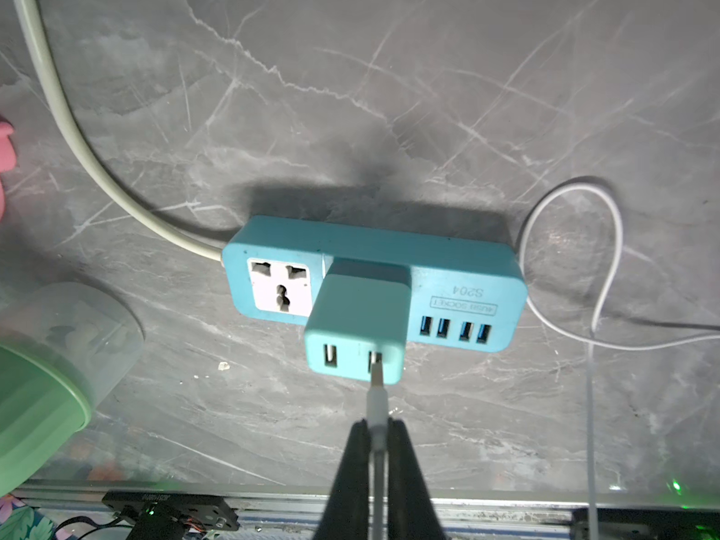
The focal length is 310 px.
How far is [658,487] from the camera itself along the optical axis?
0.856 feet

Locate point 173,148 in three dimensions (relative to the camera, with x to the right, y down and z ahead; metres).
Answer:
(-0.103, -0.063, 0.173)

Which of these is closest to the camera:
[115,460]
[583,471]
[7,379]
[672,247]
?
[672,247]

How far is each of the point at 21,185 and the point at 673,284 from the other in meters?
0.399

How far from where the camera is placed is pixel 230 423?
320 millimetres

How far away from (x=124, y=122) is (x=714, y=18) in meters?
0.270

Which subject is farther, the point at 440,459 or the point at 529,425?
the point at 440,459

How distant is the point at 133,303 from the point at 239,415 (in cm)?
13.7

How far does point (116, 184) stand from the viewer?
193mm

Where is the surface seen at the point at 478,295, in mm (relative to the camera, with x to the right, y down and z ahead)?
(60, 12, 152)

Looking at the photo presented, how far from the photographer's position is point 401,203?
16.8 centimetres

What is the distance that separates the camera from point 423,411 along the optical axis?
25.8 centimetres

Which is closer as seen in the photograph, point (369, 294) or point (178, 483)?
point (369, 294)

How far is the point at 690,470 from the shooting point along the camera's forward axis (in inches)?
9.59

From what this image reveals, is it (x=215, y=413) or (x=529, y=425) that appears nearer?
(x=529, y=425)

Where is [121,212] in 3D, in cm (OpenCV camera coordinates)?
(-15.3, -3.5, 20.4)

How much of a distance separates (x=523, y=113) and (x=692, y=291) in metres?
0.139

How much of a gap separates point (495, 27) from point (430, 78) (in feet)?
0.098

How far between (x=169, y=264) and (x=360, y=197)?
14.7 centimetres

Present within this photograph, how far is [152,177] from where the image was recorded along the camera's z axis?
0.186 metres

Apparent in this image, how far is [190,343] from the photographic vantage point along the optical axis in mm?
262

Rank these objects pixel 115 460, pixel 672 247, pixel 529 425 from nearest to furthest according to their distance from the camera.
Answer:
1. pixel 672 247
2. pixel 529 425
3. pixel 115 460

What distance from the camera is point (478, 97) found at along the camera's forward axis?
135 millimetres
